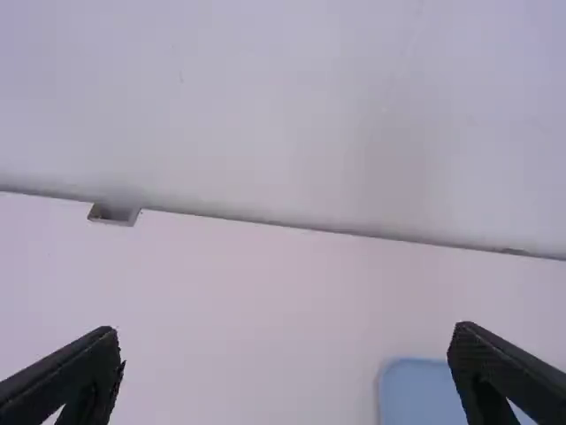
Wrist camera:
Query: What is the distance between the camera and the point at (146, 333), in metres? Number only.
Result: 0.384
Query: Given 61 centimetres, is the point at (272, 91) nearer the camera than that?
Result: Yes
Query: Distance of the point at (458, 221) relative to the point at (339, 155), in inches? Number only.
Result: 8.1
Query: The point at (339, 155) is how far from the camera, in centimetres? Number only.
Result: 40.2
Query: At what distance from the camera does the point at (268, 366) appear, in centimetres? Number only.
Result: 37.4
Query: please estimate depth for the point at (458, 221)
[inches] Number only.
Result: 18.7
